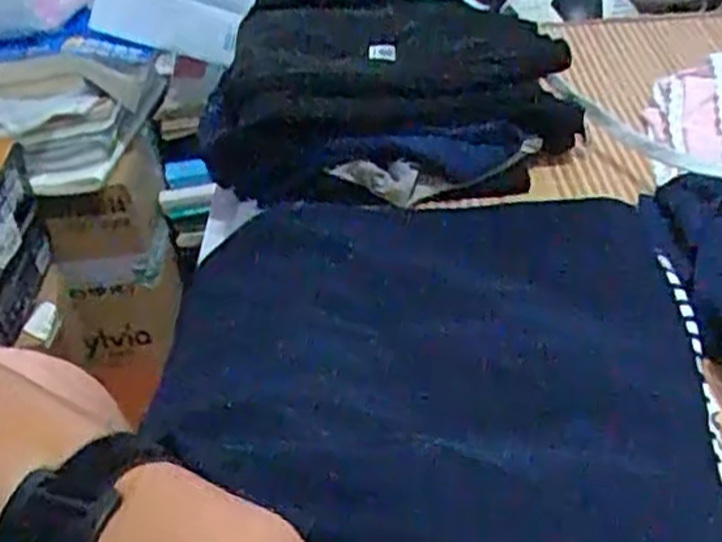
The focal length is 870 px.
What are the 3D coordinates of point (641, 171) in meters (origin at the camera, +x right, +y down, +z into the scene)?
(0.217, -0.077, 0.658)

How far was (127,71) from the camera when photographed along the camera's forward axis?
101.1 cm

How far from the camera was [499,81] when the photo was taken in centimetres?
66.0

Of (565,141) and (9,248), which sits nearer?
(565,141)

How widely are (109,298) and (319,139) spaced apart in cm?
60.0

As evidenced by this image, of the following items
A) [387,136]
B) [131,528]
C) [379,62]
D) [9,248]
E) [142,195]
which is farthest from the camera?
[142,195]

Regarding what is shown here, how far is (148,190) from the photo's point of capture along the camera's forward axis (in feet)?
3.79

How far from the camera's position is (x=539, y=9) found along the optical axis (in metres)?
1.04

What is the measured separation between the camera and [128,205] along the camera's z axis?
3.542 ft

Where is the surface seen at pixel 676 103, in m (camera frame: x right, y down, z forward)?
(0.265, -0.140, 0.709)

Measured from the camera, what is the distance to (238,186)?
66.4cm

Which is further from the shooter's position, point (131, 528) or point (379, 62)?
point (379, 62)

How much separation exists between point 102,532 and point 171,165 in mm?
924

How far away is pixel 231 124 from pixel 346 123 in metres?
0.09

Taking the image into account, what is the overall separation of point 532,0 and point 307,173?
531mm

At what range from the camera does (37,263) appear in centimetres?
103.3

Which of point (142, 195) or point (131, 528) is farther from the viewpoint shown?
point (142, 195)

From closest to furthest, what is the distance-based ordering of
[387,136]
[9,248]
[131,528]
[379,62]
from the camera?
[131,528] → [387,136] → [379,62] → [9,248]

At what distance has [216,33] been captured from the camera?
1.00 meters

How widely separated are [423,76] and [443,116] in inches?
1.38

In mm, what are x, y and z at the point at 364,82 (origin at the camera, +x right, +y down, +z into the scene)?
(3, -142, 649)

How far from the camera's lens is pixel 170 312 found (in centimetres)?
117.9

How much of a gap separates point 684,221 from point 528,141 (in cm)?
15.2
